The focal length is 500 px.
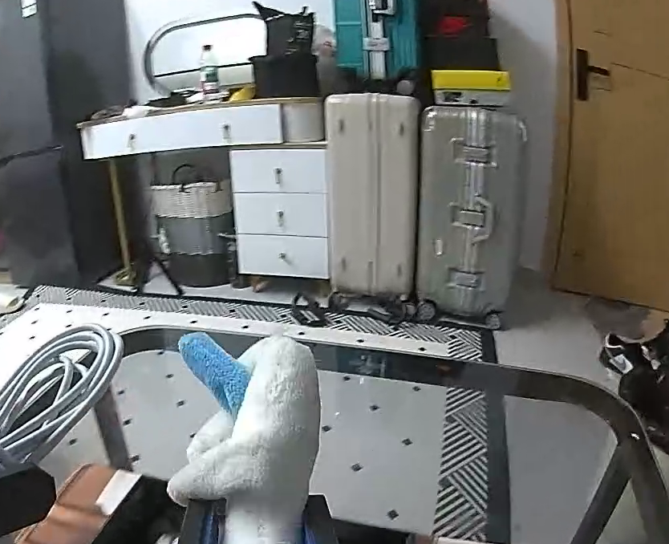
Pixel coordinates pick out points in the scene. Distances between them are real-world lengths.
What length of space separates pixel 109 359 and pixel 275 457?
0.08m

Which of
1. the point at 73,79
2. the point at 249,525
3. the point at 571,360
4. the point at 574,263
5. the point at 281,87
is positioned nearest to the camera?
the point at 249,525

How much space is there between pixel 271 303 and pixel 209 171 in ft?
2.35

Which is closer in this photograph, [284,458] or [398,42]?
[284,458]

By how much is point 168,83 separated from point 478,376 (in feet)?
6.46

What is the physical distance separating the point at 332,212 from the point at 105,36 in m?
1.39

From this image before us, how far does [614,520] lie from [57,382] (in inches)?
16.92

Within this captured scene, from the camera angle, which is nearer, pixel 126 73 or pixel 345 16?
pixel 345 16

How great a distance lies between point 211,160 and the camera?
6.906 ft

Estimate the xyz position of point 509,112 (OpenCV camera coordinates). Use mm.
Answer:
(579, -544, 1498)

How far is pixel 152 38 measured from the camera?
1984mm

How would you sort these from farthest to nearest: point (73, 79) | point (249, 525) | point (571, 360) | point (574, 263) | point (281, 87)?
point (574, 263), point (73, 79), point (281, 87), point (571, 360), point (249, 525)

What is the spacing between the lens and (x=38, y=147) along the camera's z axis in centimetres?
177.1

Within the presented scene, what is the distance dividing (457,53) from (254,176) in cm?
83.7

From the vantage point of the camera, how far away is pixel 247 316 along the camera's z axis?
1.70m

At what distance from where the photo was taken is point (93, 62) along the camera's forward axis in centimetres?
189.3

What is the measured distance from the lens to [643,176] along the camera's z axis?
1807 mm

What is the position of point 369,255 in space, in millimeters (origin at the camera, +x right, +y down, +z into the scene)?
(121, -59, 1711)

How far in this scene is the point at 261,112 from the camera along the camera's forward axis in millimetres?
1621

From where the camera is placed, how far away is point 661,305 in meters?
1.95

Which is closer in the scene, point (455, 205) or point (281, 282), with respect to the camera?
point (455, 205)

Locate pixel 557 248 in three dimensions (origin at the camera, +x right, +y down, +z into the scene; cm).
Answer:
(97.6, -14.8, 201.2)

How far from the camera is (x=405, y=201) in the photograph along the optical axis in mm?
1613
